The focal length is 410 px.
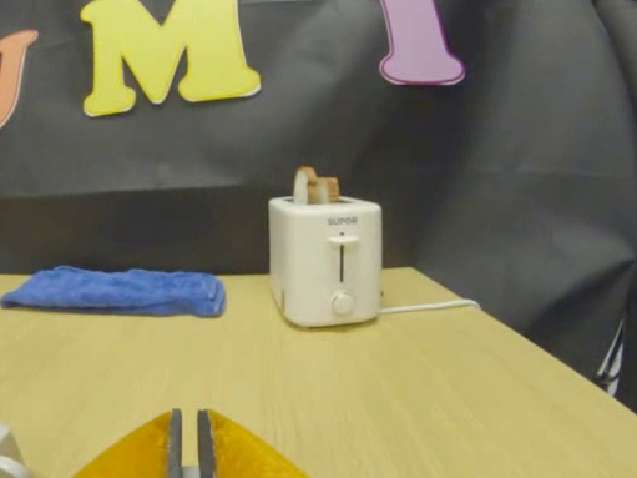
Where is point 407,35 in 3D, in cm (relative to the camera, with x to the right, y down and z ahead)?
(17.7, -37.9, 58.8)

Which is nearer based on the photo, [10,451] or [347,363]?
[10,451]

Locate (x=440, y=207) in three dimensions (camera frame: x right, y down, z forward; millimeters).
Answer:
(222, -61, 689)

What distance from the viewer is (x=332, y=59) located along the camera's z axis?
2.034 feet

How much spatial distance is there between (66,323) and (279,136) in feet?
1.564

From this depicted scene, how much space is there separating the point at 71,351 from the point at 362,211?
38.6cm

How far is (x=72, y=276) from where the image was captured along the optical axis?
0.598 metres

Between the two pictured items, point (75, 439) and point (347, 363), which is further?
point (347, 363)

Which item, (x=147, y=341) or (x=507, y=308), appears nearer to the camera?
(x=147, y=341)

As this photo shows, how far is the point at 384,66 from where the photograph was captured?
0.611 metres

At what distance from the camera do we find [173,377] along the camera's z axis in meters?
0.346

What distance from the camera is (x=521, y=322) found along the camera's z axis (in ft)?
2.292

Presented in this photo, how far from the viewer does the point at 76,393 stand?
0.942 feet

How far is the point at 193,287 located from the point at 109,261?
0.238 m

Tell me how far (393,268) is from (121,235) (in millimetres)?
521

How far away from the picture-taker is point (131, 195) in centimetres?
66.5

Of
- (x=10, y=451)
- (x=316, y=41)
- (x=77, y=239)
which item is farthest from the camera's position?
(x=77, y=239)

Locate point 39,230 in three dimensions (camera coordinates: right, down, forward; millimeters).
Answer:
(-562, -22, 666)

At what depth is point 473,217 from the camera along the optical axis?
68.1cm

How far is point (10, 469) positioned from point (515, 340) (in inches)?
19.66

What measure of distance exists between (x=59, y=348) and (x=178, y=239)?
0.354 metres

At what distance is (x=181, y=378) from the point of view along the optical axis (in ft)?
1.133

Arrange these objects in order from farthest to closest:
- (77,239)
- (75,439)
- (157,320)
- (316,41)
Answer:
(77,239) → (316,41) → (157,320) → (75,439)
